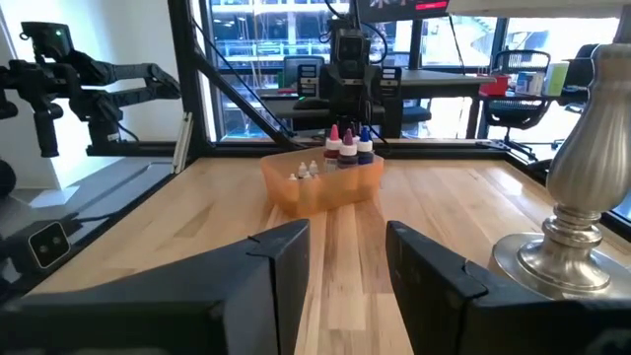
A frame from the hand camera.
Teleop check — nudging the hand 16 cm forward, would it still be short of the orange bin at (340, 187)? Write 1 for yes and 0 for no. 1
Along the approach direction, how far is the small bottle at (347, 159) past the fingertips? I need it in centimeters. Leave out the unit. 40.7
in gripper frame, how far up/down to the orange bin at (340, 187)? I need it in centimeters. 14.0 down
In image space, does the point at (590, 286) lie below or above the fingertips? below
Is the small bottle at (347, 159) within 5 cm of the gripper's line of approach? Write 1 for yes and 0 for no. 0
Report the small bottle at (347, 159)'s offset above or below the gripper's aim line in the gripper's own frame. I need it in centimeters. 10.1 down
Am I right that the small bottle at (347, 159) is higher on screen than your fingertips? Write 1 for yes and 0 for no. 1
